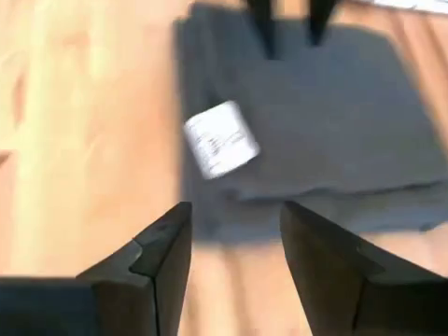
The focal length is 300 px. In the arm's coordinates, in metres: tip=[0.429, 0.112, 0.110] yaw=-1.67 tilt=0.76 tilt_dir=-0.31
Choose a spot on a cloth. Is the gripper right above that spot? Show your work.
Cloth: at (352, 159)
Spot straight below the gripper: (193, 254)
Offset right in the image ≈ 0.145 m
Offset up in the image ≈ 0.087 m
Image right, in the arm's axes = (cos(yaw), sin(yaw)) = (cos(-1.67), sin(-1.67)) = (-0.099, -0.995)
Image up, in the arm's axes = (-sin(yaw), cos(yaw)) = (0.995, -0.099)
Move = offset right · image right + offset up · image up = 0.145 · (-0.099, -0.995) + 0.087 · (0.995, -0.099) = (0.072, -0.153) m
Target = tip + move = (0.429, 0.112) + (0.072, -0.153) = (0.501, -0.041) m
Length of the move = √(0.072² + (-0.153)²) = 0.169 m
Lined up (within 0.02 m)? 0.169 ≥ 0.02, so no
